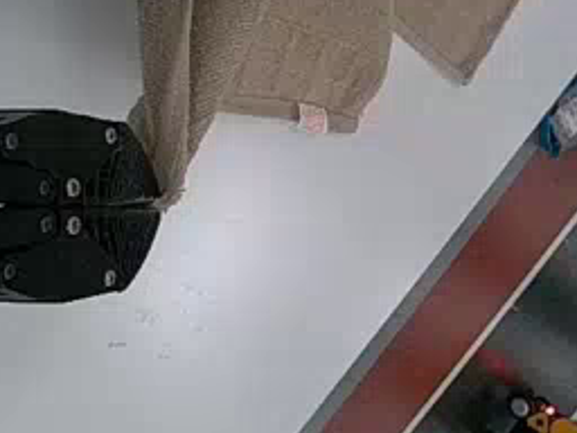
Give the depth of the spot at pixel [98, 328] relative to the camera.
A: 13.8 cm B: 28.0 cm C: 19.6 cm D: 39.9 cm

D

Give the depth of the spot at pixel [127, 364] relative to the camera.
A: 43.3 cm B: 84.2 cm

A

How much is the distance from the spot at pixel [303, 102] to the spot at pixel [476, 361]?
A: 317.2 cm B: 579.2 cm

A

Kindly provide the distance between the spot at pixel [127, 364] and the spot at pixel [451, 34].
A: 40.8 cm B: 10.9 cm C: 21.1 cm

A

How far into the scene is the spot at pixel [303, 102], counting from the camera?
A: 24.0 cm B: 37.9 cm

B

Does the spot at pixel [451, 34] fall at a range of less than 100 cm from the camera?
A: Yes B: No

A

